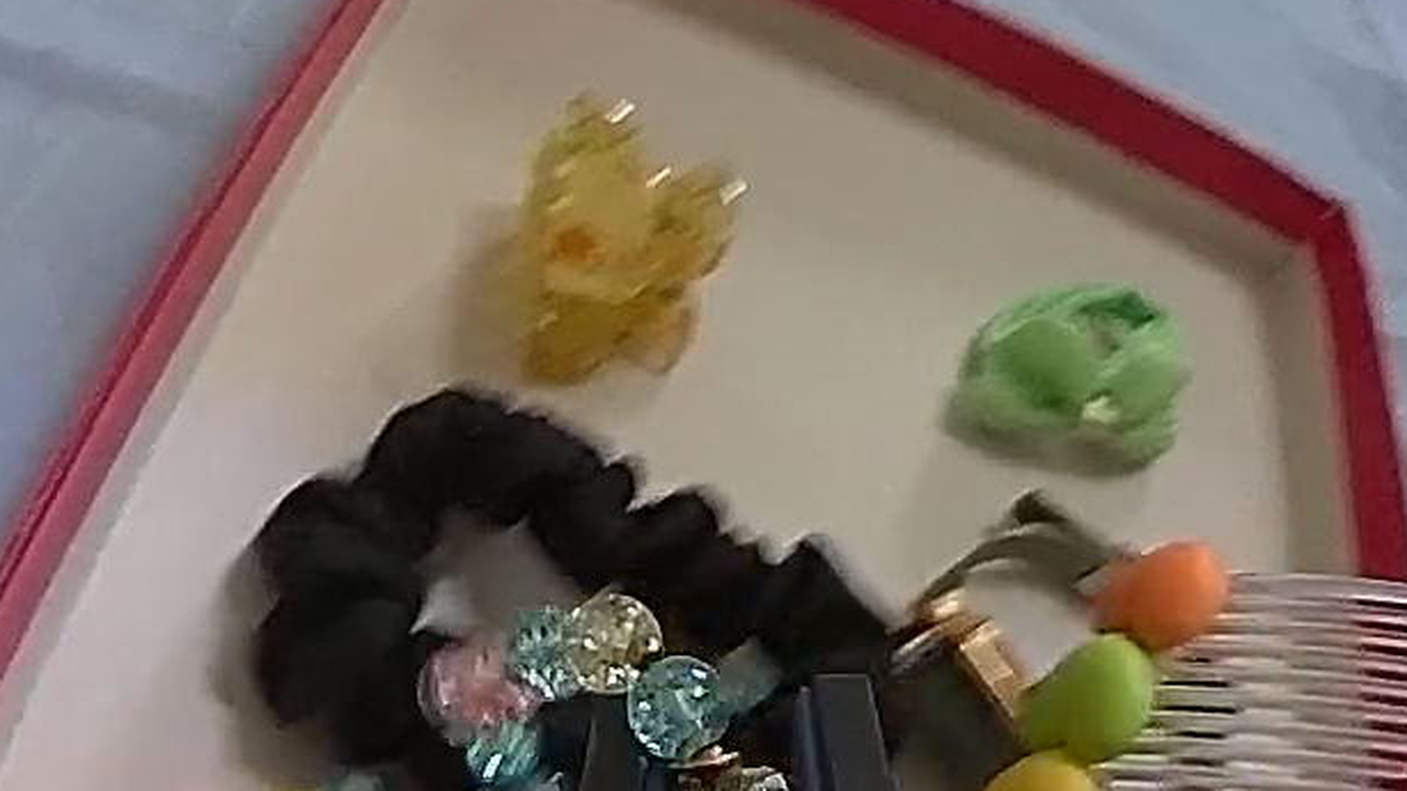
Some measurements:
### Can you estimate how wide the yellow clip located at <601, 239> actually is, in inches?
1.2 inches

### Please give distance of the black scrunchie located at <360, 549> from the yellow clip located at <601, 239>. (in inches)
2.6 inches

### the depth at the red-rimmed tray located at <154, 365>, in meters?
0.179 meters

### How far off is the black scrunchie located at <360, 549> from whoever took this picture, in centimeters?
17.3 centimeters

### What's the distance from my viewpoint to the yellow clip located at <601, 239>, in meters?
0.216 meters

